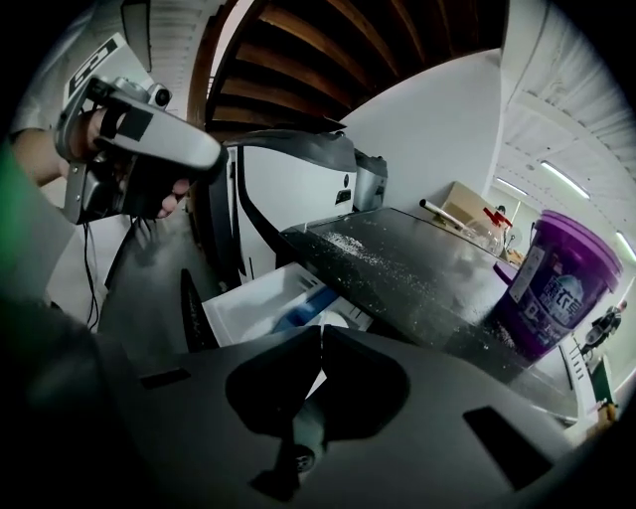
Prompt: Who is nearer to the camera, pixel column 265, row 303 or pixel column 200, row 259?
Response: Pixel column 265, row 303

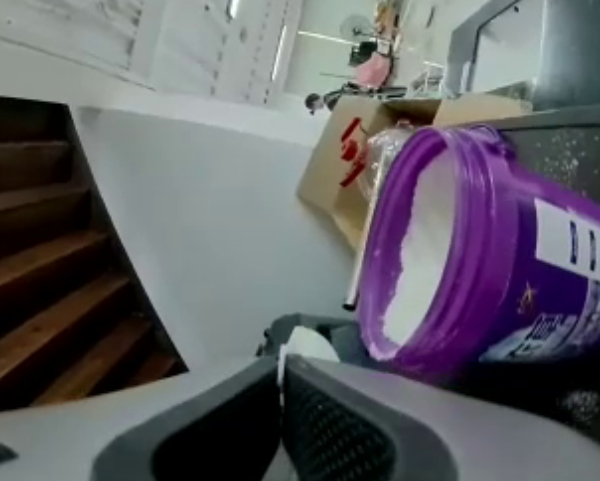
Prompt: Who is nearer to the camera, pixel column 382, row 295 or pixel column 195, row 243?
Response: Pixel column 382, row 295

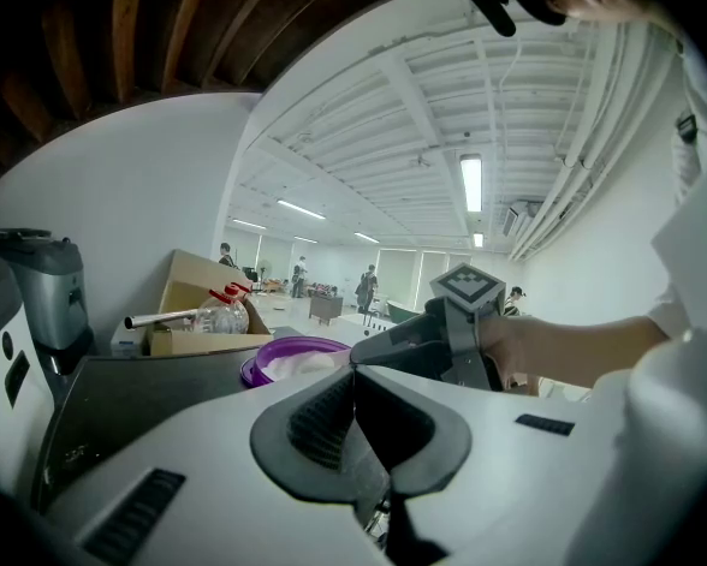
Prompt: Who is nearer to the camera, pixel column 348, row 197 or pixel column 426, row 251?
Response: Pixel column 348, row 197

